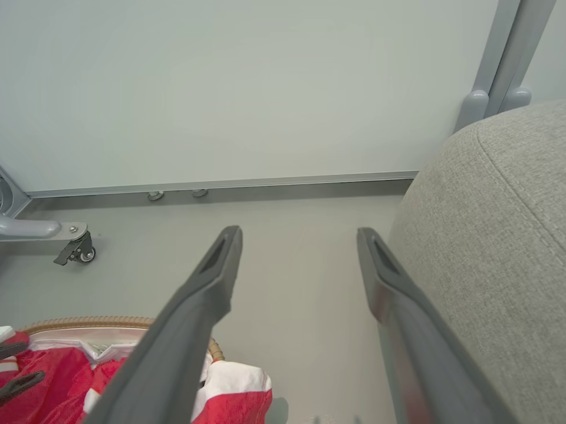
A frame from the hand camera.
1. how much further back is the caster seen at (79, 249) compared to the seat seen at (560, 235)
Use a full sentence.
The distance from the camera to the caster seen at (79, 249) exceeds that to the seat seen at (560, 235) by 16.6 in.
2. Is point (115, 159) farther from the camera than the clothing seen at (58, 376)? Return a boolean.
true
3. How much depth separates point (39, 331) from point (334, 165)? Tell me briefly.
The range offset of point (334, 165) beyond point (39, 331) is 8.7 in.
